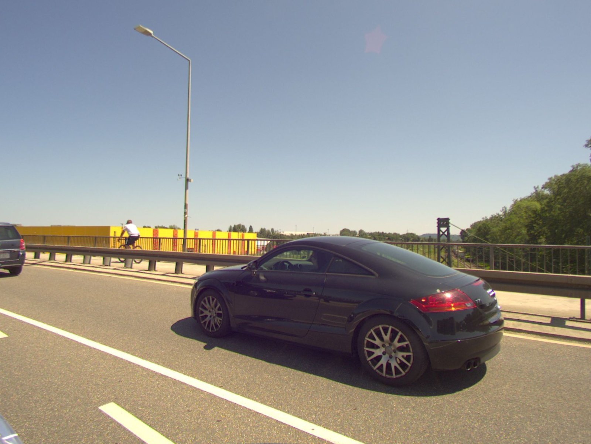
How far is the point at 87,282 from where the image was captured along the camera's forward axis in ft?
32.1

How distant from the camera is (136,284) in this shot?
9.51 m

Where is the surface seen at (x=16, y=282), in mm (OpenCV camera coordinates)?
(-7683, 1614, 9678)

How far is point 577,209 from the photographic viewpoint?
72.8m

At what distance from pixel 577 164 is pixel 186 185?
79.3 m

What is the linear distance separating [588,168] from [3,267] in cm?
8189

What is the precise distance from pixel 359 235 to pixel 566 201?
8464 centimetres

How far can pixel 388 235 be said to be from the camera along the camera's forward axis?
4318 millimetres

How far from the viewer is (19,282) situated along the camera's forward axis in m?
9.75

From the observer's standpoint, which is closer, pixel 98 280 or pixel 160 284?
pixel 160 284

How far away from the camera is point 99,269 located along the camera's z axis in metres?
12.2

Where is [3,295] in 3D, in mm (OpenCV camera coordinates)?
(-6585, 1603, 7924)

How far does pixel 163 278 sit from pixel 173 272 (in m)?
1.30

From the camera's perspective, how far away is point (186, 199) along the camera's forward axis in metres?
15.2

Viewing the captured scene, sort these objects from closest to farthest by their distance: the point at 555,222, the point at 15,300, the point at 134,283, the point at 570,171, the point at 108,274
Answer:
the point at 15,300
the point at 134,283
the point at 108,274
the point at 570,171
the point at 555,222

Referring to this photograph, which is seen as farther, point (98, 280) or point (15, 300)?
point (98, 280)

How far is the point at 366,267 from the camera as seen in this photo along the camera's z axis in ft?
13.4

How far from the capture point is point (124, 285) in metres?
9.33

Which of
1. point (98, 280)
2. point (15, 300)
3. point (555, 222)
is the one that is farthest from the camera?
point (555, 222)

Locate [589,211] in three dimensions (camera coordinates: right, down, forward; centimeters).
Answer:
(5232, -185, 6925)

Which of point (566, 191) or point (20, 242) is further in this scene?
point (566, 191)

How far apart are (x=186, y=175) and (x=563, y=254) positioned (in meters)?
90.4

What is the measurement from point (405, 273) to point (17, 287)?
9.48m
